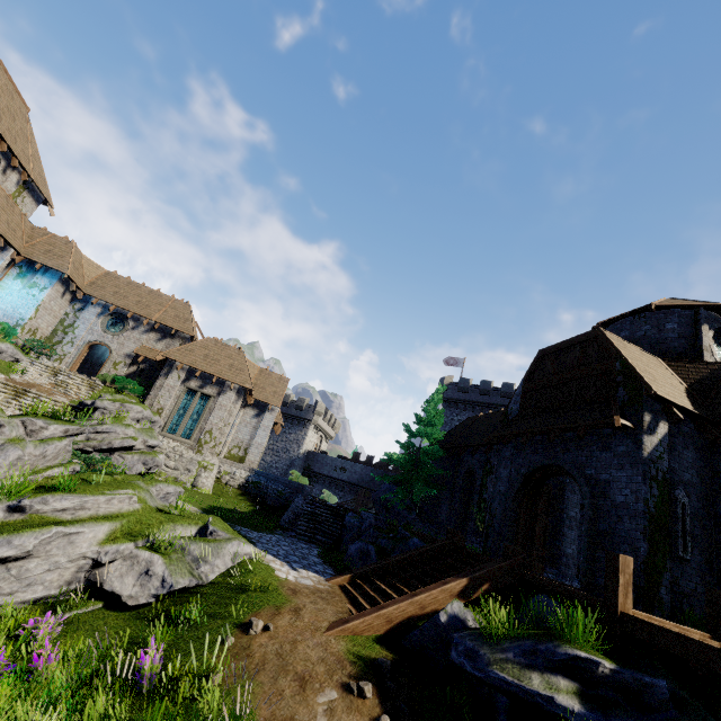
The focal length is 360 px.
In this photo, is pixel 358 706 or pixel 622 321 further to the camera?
pixel 622 321

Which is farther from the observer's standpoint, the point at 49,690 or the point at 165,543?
the point at 165,543

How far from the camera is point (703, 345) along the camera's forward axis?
1423 cm

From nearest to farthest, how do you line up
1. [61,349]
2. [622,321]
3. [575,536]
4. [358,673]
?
[358,673] → [575,536] → [622,321] → [61,349]

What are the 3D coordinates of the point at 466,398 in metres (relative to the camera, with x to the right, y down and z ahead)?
(13.05, 4.63, 44.19)

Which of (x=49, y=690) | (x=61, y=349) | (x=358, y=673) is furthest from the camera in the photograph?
(x=61, y=349)

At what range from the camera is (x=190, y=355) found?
27359 mm

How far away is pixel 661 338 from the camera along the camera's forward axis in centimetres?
1519

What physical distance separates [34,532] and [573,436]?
15.6 m

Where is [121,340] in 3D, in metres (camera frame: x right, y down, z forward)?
(-19.03, -1.57, 28.66)

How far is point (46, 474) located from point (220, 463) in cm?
1739

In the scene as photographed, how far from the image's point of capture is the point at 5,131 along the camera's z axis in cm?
2409

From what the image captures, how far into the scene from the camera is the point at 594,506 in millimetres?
11078

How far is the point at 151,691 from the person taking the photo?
6270mm

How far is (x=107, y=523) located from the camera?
9148 millimetres

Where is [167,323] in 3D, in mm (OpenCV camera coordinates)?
(-15969, -3026, 29797)

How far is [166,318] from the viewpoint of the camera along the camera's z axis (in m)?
30.2

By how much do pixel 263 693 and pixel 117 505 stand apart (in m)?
6.54

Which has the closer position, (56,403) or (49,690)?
(49,690)

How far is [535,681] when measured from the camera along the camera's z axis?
6.03m

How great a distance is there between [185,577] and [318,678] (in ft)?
13.9

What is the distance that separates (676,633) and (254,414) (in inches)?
1113

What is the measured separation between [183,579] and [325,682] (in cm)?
433
